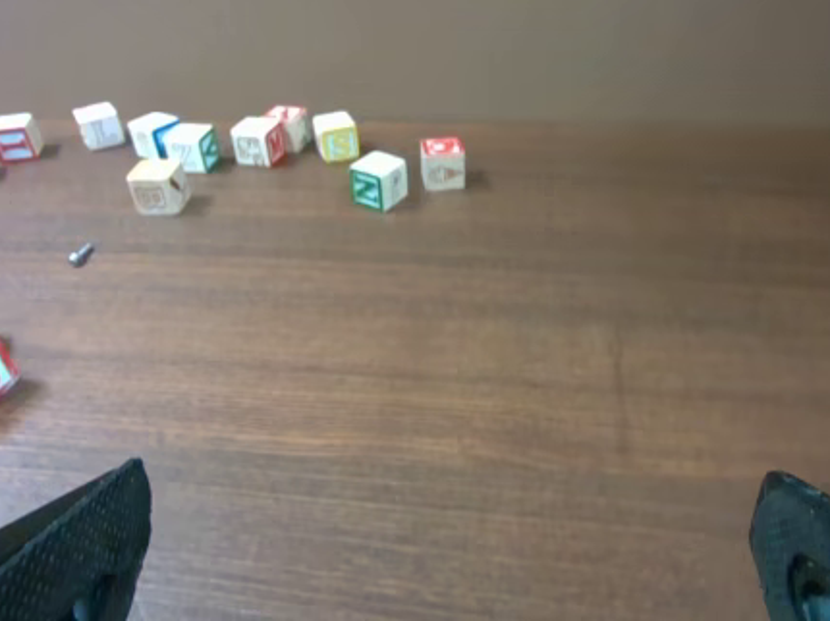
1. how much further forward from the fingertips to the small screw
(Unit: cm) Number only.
29.8
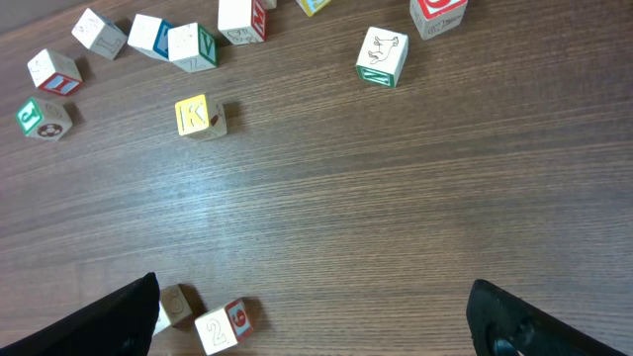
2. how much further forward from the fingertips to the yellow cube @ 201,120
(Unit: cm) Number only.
18.9
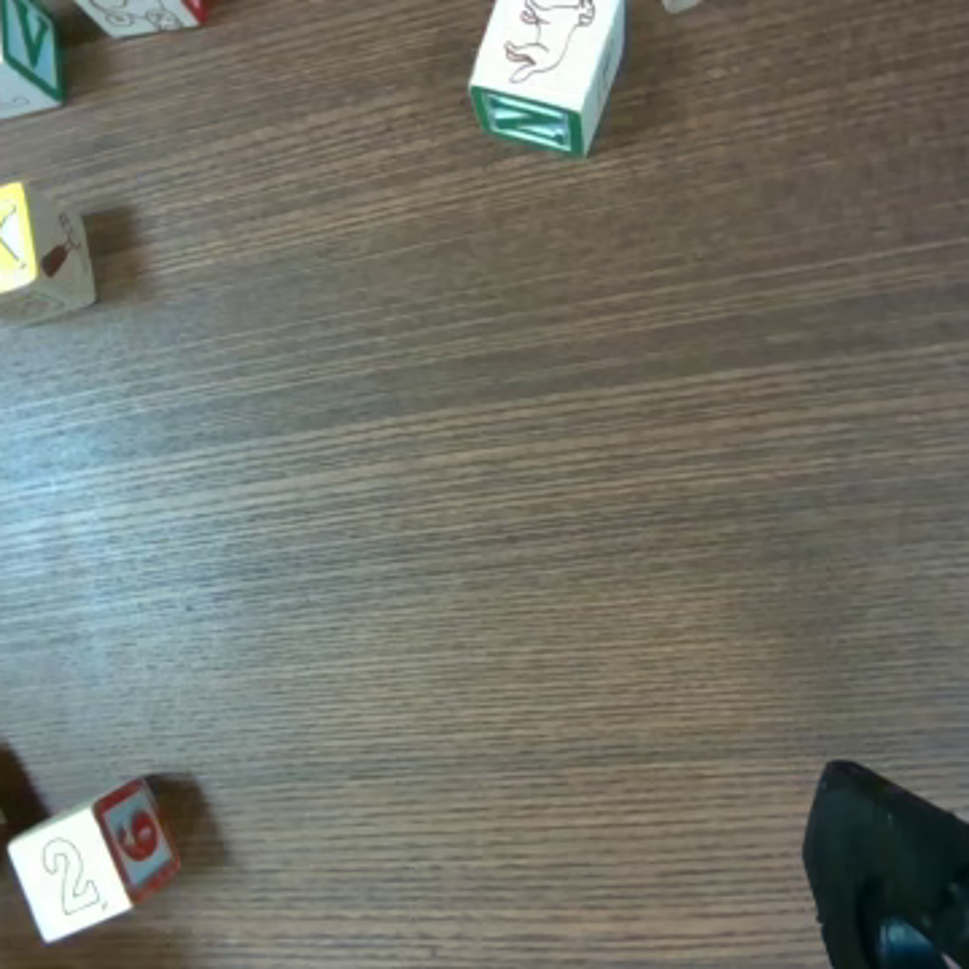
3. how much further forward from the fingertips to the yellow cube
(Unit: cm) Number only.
17.5
